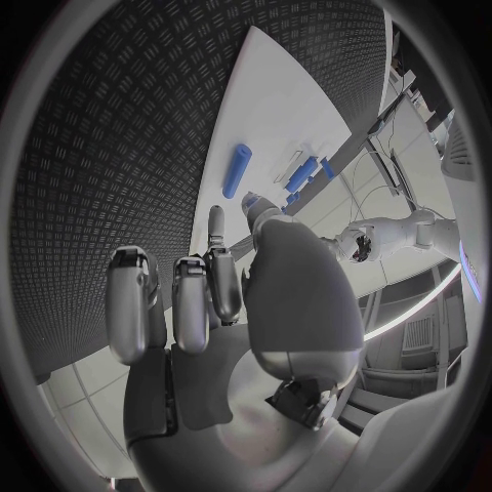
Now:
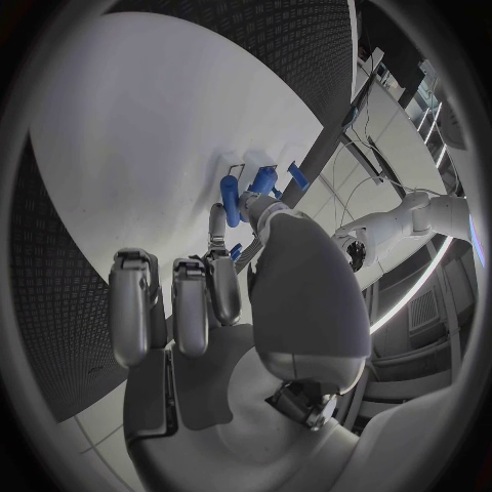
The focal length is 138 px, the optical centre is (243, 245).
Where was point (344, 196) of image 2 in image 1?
[360, 198]
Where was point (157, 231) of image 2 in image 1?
[242, 177]
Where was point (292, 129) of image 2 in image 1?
[330, 133]
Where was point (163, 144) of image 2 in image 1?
[273, 125]
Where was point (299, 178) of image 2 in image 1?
[328, 170]
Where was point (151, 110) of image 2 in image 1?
[277, 106]
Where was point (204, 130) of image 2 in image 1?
[290, 125]
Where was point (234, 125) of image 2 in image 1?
[302, 125]
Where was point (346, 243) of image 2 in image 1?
[356, 235]
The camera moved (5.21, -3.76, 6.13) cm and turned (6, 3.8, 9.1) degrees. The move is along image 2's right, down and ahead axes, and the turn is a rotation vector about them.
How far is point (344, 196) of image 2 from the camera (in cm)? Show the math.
In image 1: (360, 198)
Lens distortion: too large to triangulate
Estimated depth ≈ 128.0 cm
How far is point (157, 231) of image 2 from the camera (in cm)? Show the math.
In image 1: (242, 177)
Lens distortion: too large to triangulate
Estimated depth ≈ 10.4 cm
